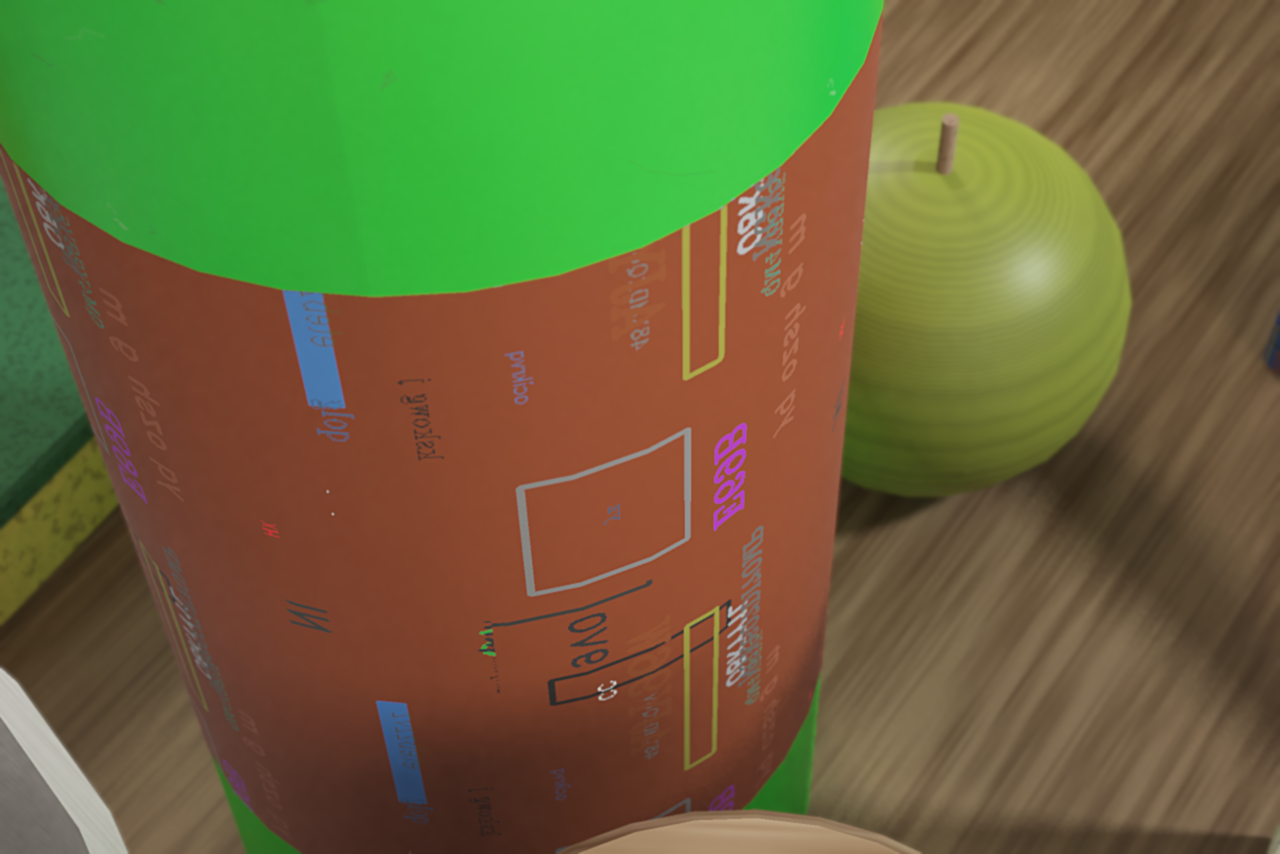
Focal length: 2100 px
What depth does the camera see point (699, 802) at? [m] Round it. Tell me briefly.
Depth: 0.26 meters.

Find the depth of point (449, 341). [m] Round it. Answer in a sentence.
It's roughly 0.18 meters from the lens.

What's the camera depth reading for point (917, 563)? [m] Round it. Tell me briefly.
Maybe 0.34 meters.

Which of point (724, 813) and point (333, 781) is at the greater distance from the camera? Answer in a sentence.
My answer is point (333, 781).

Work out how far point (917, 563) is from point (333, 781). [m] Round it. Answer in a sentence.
I get 0.13 meters.

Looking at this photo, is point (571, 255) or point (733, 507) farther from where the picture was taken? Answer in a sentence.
It would be point (733, 507).

